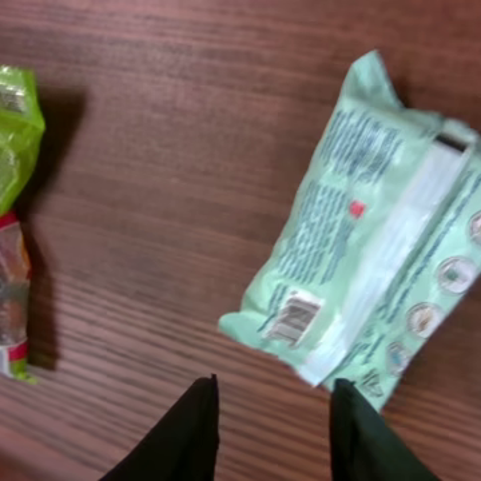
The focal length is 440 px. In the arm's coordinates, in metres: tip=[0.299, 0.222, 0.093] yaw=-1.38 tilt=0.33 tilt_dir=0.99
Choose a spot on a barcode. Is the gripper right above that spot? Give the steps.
Barcode: pixel (299, 309)
Spot straight below the gripper: (320, 296)
Error right in the picture ≈ -0.008 m
Error up in the picture ≈ -0.007 m
Picture right, in the arm's axes = (cos(yaw), sin(yaw)) = (cos(-1.38), sin(-1.38)) = (0.190, -0.982)
Picture up, in the arm's axes = (-sin(yaw), cos(yaw)) = (0.982, 0.190)
Move = error right × picture right + error up × picture up = -0.008 × (0.190, -0.982) + (-0.007) × (0.982, 0.190) = (-0.008, 0.007) m
Goal = tip + move = (0.299, 0.222) + (-0.008, 0.007) = (0.291, 0.229) m
Distance to move = √((-0.008)² + 0.007²) = 0.011 m
Lined up (within 0.02 m)? 0.011 < 0.02, so yes
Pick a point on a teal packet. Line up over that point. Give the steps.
Teal packet: pixel (416, 191)
Spot straight below the gripper: (320, 296)
Error right in the picture ≈ 0.031 m
Error up in the picture ≈ 0.040 m
Picture right, in the arm's axes = (cos(yaw), sin(yaw)) = (cos(-1.38), sin(-1.38)) = (0.190, -0.982)
Picture up, in the arm's axes = (-sin(yaw), cos(yaw)) = (0.982, 0.190)
Move = error right × picture right + error up × picture up = 0.031 × (0.190, -0.982) + 0.040 × (0.982, 0.190) = (0.045, -0.023) m
Goal = tip + move = (0.299, 0.222) + (0.045, -0.023) = (0.344, 0.199) m
Distance to move = √(0.045² + (-0.023)²) = 0.051 m
Lined up already (within 0.02 m)? 0.051 ≥ 0.02, so no
